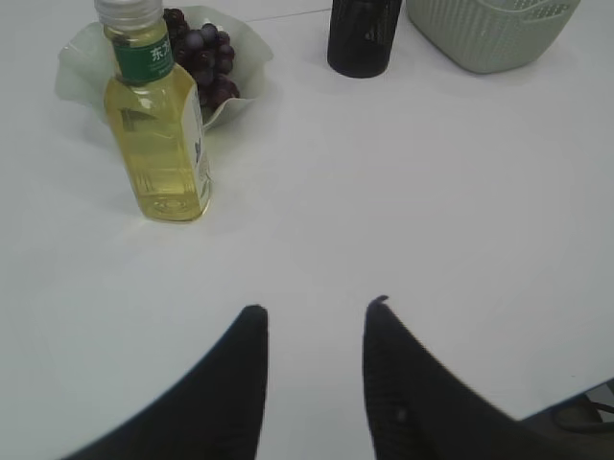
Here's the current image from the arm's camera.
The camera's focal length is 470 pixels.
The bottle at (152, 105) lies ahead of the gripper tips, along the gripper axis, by 24.3 centimetres.
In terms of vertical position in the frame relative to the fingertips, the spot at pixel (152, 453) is further down.
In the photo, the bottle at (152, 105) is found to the left of the gripper.
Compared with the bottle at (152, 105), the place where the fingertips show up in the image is lower.
